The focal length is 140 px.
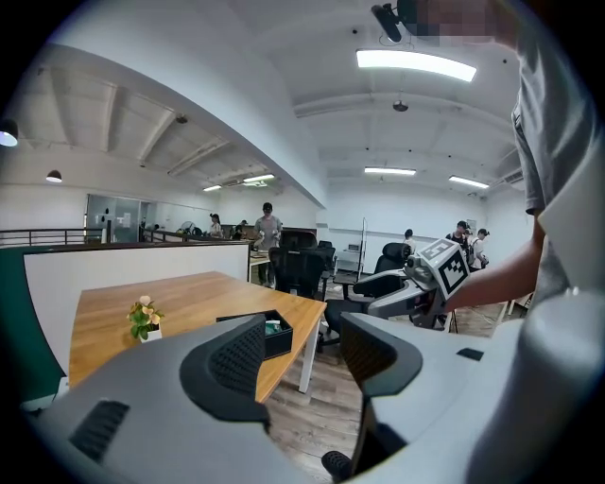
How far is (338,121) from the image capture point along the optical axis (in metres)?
2.387

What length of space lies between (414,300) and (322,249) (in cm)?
309.7

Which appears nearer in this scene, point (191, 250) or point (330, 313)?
point (191, 250)

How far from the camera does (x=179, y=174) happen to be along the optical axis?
14.092 ft

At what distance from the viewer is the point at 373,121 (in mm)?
2134

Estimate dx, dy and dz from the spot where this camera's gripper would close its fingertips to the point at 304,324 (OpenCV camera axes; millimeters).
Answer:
(3, 296, 443)

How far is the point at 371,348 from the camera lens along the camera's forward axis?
5.8 centimetres

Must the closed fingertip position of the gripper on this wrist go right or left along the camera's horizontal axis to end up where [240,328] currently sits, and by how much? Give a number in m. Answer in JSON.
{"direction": "left", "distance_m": 0.042}

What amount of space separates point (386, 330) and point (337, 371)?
4.651ft

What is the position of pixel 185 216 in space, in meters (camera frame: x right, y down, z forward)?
(-4.832, -1.093, 4.893)

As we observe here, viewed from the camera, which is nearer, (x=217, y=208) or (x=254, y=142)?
(x=254, y=142)

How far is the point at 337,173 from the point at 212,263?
450.2 cm

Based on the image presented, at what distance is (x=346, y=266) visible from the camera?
14.556 feet

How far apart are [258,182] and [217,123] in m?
3.735

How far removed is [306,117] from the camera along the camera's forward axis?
2.317 m

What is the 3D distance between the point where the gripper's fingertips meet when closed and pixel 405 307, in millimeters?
171

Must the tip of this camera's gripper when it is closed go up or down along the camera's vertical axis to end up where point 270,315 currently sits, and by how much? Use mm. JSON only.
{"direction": "down", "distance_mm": 208}

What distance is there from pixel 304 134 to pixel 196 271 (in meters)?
3.204

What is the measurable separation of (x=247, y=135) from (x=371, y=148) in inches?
124.21

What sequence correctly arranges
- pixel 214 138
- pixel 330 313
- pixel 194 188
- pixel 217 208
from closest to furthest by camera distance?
pixel 330 313, pixel 214 138, pixel 194 188, pixel 217 208

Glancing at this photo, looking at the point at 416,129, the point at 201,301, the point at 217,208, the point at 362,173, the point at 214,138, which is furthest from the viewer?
the point at 217,208

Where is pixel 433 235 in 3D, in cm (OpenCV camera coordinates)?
(405.8, -20.0, 349.0)

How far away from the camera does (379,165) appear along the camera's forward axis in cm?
363.2

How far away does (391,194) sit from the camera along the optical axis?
3964mm

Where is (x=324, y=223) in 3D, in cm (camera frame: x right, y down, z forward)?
(75.3, -63.1, 472.1)

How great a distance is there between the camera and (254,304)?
2.231 ft

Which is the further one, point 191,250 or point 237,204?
point 237,204
